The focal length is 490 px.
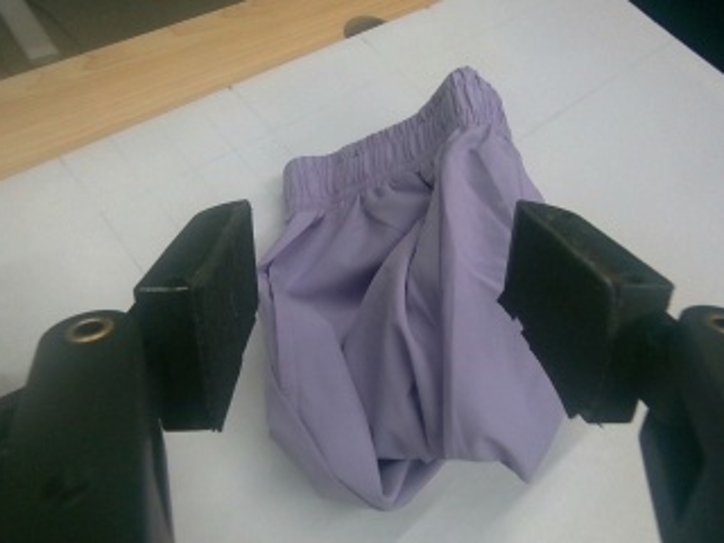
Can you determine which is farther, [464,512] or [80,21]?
[80,21]

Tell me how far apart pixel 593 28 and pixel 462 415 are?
1.444ft

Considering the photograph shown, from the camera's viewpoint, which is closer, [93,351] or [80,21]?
[93,351]

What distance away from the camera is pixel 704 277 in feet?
1.118

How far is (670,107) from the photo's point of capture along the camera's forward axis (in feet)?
1.394

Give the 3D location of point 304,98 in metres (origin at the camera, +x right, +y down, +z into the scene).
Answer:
(-0.041, -0.124, 0.351)

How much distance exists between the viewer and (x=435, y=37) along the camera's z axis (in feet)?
1.352

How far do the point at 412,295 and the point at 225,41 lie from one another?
296 mm

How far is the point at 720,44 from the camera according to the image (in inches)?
20.88

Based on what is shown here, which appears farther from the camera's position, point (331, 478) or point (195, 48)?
point (195, 48)

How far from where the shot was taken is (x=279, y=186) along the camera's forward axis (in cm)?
31.1

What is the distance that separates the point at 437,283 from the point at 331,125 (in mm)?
189

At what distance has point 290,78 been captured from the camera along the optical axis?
358mm

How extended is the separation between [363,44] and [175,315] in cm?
36.8

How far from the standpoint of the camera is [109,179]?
29.1 cm

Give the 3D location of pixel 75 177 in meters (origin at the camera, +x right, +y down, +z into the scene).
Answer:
(-0.169, -0.056, 0.288)

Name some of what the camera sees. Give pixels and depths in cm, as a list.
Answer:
- gathered waistband (410, 130): 26.1 cm

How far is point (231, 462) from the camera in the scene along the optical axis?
230 millimetres
